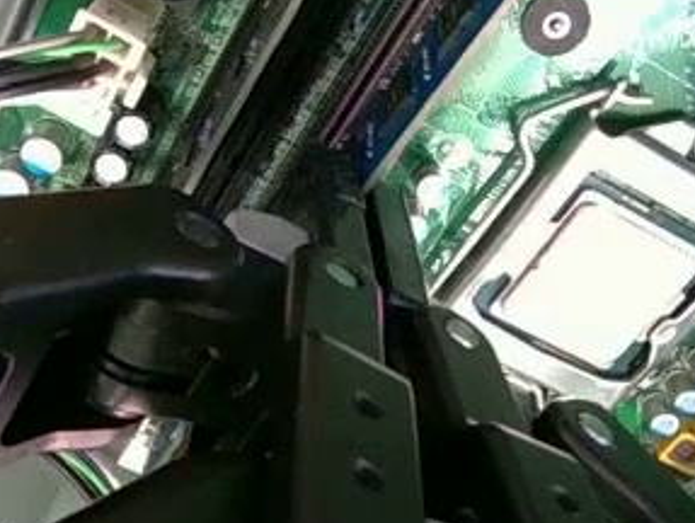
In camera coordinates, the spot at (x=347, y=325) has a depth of 11.3 cm.
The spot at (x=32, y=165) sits 17.7 cm from the camera.
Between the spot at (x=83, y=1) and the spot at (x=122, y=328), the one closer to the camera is the spot at (x=122, y=328).
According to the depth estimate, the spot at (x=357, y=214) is 15.2 cm from the camera.
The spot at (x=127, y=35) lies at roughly 14.7 cm from the camera.
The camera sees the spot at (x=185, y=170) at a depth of 16.8 cm.
